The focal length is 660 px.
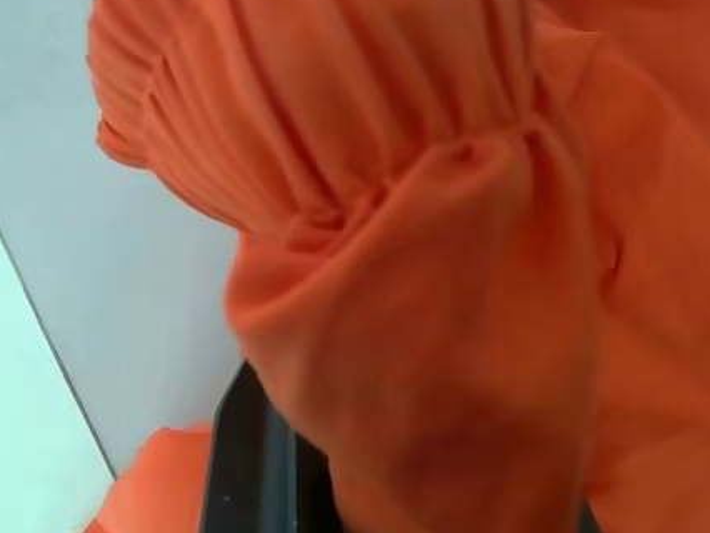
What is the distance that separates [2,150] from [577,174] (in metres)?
0.285

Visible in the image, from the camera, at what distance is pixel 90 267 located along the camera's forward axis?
27.0 cm

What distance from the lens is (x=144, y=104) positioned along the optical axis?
2.71 inches

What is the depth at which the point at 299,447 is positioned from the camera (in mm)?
71

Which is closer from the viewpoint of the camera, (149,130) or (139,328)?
(149,130)

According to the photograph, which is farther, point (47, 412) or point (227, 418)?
point (47, 412)

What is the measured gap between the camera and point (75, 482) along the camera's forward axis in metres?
0.278

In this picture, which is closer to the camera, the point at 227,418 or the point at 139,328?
the point at 227,418

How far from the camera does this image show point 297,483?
0.222ft

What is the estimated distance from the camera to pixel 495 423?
0.230 feet

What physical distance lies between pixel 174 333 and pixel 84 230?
0.205 feet

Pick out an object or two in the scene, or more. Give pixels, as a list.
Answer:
- gathered waistband [324, 60]

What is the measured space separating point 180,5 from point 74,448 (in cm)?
26.1

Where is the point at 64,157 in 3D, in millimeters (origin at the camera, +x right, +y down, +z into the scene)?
(-126, -48, 274)

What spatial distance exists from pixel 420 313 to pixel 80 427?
25.0 cm

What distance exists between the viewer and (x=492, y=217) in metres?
0.072

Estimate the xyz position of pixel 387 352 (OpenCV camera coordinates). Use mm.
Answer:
(3, 9, 69)

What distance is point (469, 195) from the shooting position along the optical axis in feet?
0.229
